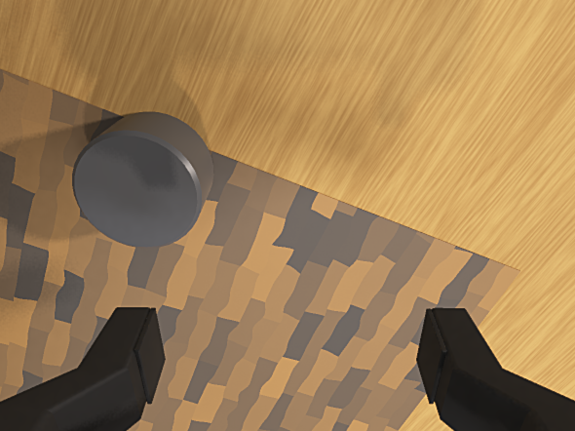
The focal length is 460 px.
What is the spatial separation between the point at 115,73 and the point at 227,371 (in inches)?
5.87

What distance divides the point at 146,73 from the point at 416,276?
5.49 inches

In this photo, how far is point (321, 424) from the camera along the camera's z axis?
0.248 meters

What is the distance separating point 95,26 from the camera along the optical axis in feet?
0.526

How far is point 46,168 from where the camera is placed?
18.4cm

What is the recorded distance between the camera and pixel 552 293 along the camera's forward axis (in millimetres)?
207

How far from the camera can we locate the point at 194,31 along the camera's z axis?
0.160 m

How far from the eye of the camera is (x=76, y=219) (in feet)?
0.638

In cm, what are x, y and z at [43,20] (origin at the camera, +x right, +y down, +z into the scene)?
(-8.5, -6.7, 16.0)

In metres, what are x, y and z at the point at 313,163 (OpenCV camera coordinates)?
(0.010, -0.021, 0.181)

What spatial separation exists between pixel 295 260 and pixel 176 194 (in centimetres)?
6.6

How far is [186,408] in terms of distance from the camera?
0.803ft

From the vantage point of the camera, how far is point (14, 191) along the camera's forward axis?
189 millimetres

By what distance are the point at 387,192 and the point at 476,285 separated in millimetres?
63
